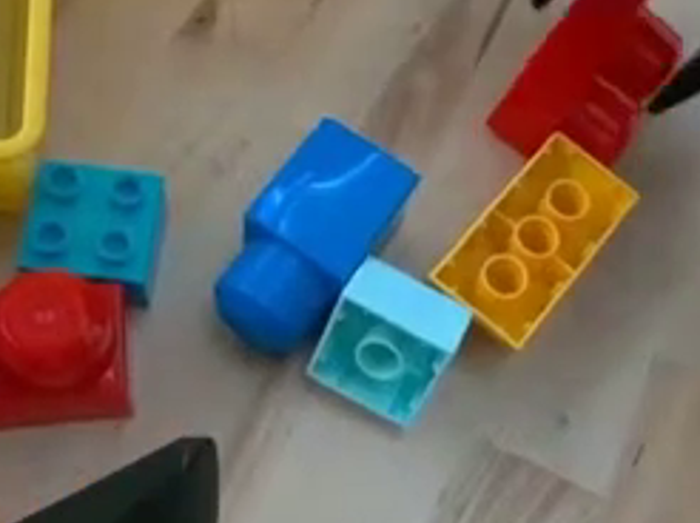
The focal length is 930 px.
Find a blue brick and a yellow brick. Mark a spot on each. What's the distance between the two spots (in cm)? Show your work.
Blue brick: at (95, 231), depth ~ 23.7 cm
Yellow brick: at (519, 260), depth ~ 26.0 cm
Gap in the image plane ~ 11.1 cm
Depth gap = 26.0 - 23.7 = 2.3 cm
Distance = sqrt(gap in the image plane**2 + depth gap**2) = sqrt(11.1**2 + 2.3**2) = 11.3 cm
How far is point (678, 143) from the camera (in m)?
0.309
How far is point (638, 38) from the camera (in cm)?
28.8
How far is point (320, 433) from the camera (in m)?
0.251
